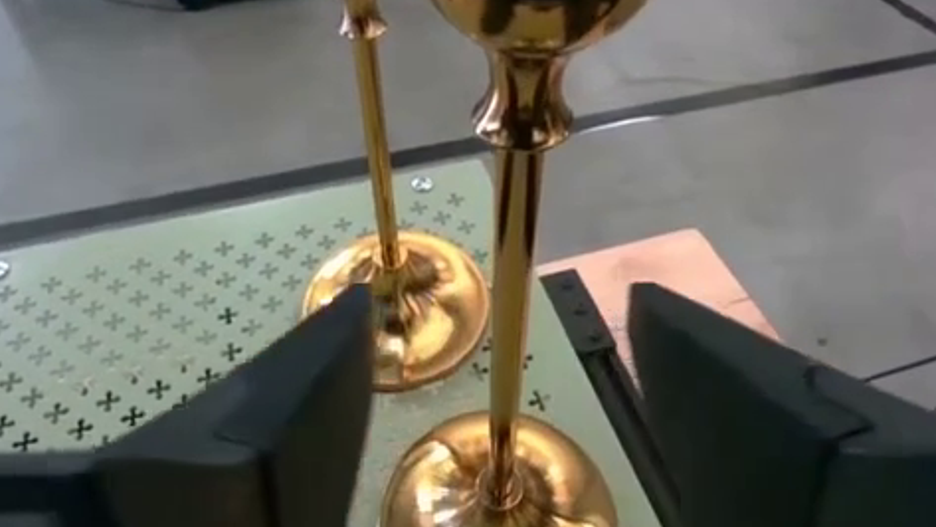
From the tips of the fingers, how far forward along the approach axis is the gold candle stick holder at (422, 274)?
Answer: Approx. 11.2 cm
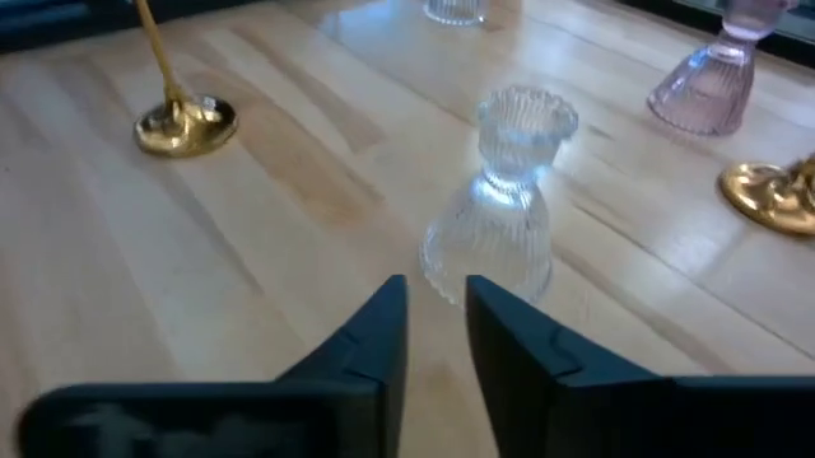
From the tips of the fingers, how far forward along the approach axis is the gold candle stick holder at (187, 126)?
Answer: Approx. 17.7 cm
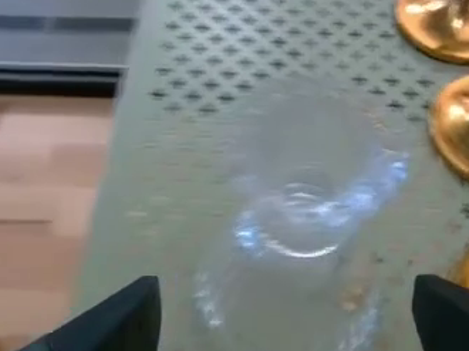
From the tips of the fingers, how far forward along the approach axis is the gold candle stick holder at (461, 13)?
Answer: Approx. 15.9 cm
